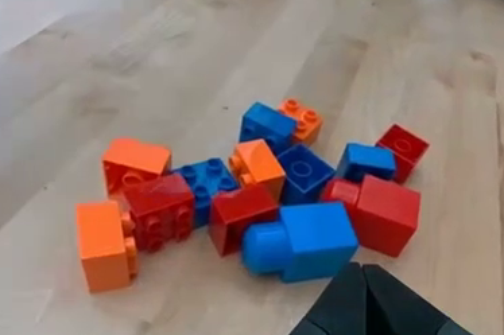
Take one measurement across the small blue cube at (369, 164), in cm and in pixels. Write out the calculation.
Actual size: about 3.6 cm
Edges: (341, 160), (395, 169)
Size in pixels = sqrt((395 - 341)^2 + (169 - 160)^2) = 55 px
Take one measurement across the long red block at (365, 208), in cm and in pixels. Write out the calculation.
Actual size: about 5.8 cm
Edges: (324, 193), (415, 228)
Size in pixels = sqrt((415 - 324)^2 + (228 - 193)^2) = 97 px
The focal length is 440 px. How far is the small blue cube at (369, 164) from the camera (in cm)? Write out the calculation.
Distance from the camera = focal length * actual size / size in pixels = 440 * 3.6 / 55 = 28.8 cm
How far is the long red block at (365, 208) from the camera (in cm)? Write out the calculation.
Distance from the camera = focal length * actual size / size in pixels = 440 * 5.8 / 97 = 26.3 cm
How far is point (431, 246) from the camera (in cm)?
29.0
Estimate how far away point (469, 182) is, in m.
0.343
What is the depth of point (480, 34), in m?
0.528
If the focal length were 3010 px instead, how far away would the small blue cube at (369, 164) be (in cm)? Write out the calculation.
Distance from the camera = focal length * actual size / size in pixels = 3010 * 3.6 / 55 = 197.0 cm
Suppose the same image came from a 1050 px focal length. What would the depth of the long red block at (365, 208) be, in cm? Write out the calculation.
Distance from the camera = focal length * actual size / size in pixels = 1050 * 5.8 / 97 = 62.8 cm
